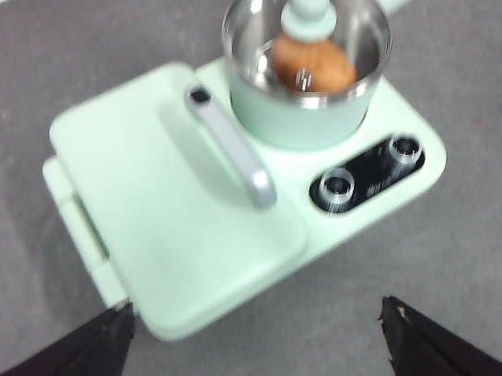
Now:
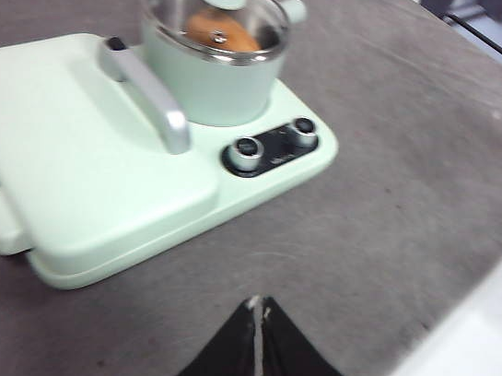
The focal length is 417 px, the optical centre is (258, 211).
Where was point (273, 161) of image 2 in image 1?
[367, 192]
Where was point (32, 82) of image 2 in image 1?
[128, 137]
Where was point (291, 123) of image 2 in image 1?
[391, 142]
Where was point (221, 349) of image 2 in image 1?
on the gripper
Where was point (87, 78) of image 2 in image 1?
[177, 123]
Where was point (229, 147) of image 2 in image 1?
[318, 183]
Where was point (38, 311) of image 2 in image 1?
[155, 345]
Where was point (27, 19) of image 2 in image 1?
[120, 25]
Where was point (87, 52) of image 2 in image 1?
[175, 92]
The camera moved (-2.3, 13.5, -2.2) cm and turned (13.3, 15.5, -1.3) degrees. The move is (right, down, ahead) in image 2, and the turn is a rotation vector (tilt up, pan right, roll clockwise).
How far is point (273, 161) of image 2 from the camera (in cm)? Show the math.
In image 1: (367, 192)
Lens distortion: small
With the camera's turn undone = (367, 192) rotated by (-13.3, -15.5, 1.3) degrees = (251, 291)
Disparity in y = 291 - 161 = 130 px
Pixels from centre = 291 - 211 = 80 px
Depth = (focal length × move down - pixels from centre × move ahead) / disparity = (417 × 13.5 - 80 × (-2.2)) / 130 = (5629.5 - (-176)) / 130 = 5805.5 / 130 = 44.7 cm
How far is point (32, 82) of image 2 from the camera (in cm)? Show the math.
In image 1: (128, 137)
Lens distortion: small
With the camera's turn undone = (128, 137) rotated by (-13.3, -15.5, 1.3) degrees = (-7, 227)
Disparity in y = 227 - 82 = 145 px
Pixels from centre = 227 - 211 = 16 px
Depth = (focal length × move down - pixels from centre × move ahead) / disparity = (417 × 13.5 - 16 × (-2.2)) / 145 = (5629.5 - (-35.2)) / 145 = 5664.7 / 145 = 39.1 cm
